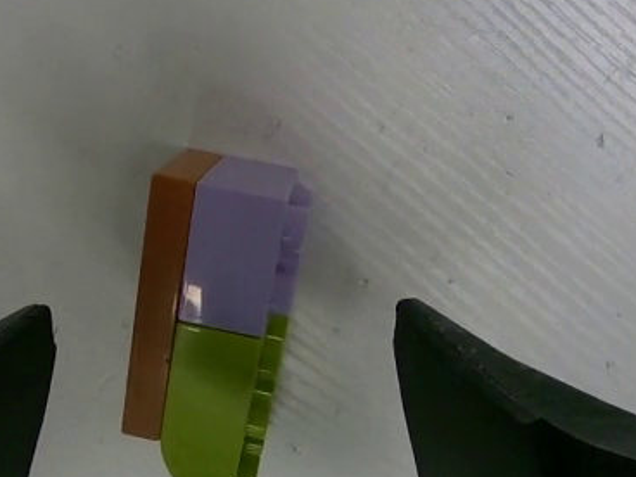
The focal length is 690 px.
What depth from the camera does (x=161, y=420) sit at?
0.155 metres

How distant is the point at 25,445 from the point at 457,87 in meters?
0.120

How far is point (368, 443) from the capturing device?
0.191 metres

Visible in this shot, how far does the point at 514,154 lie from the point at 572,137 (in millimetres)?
13

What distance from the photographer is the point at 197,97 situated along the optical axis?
16.5cm

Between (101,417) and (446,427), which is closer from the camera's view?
(446,427)

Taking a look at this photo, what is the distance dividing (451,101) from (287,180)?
0.140 ft

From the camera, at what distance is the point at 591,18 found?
0.156 meters

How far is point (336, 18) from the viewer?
6.22 inches

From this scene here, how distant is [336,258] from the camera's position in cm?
17.5

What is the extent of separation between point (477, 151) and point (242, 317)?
6.8 cm

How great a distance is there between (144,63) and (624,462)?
0.446 feet

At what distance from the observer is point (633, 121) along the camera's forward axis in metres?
0.162

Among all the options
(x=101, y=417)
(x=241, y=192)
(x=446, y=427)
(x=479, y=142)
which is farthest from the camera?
(x=101, y=417)

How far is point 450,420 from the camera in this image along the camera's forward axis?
111 millimetres

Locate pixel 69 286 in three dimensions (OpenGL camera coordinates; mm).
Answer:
(-68, -13, -182)

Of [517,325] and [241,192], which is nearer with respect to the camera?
[241,192]

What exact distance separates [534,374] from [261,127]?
0.091 meters

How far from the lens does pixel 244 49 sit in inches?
6.34

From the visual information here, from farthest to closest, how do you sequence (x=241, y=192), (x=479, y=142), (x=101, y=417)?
(x=101, y=417) → (x=479, y=142) → (x=241, y=192)

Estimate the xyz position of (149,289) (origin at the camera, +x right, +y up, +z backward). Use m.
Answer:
(-0.036, -0.011, -0.145)

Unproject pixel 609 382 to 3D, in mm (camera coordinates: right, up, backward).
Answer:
(73, -37, -181)

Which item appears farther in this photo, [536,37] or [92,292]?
[92,292]
